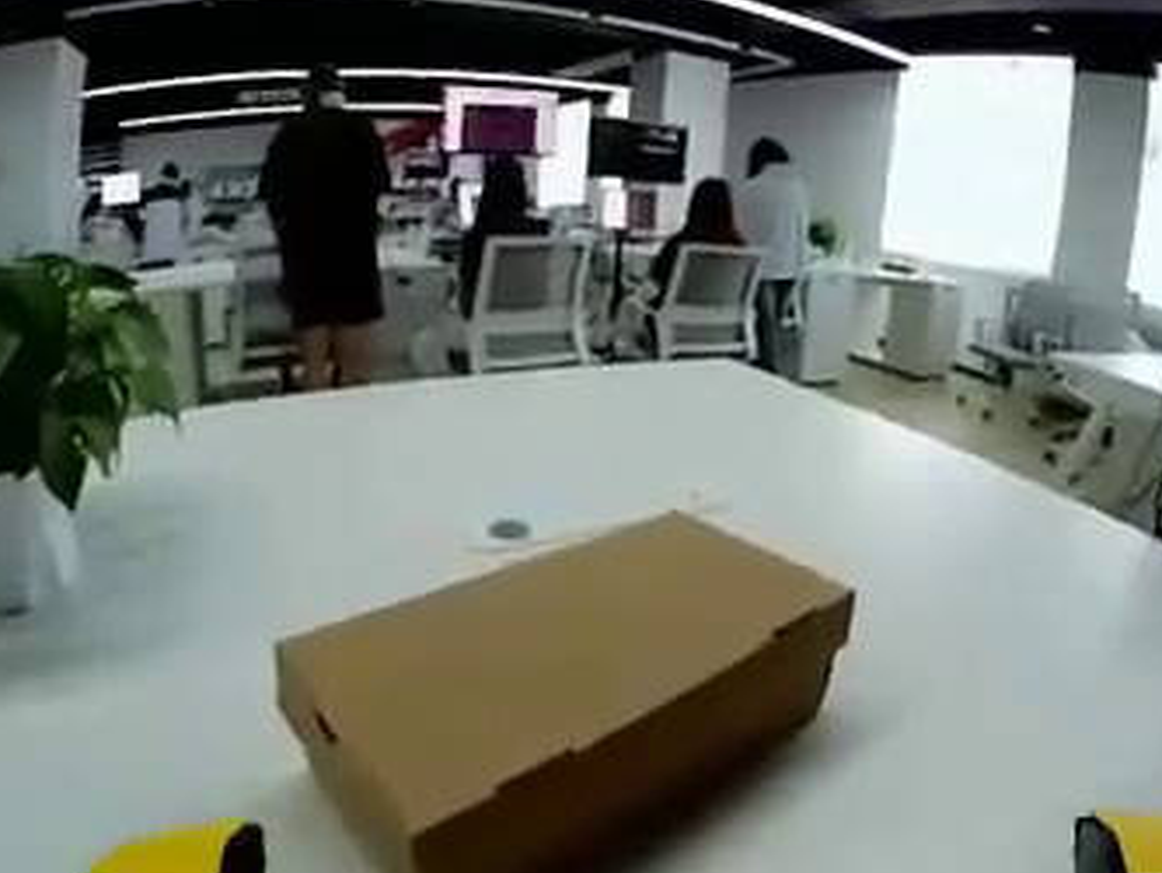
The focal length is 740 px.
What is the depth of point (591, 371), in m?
1.301
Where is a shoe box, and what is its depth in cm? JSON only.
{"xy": [567, 700], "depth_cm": 32.8}
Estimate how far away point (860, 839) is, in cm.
37.0
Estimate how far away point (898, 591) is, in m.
0.637
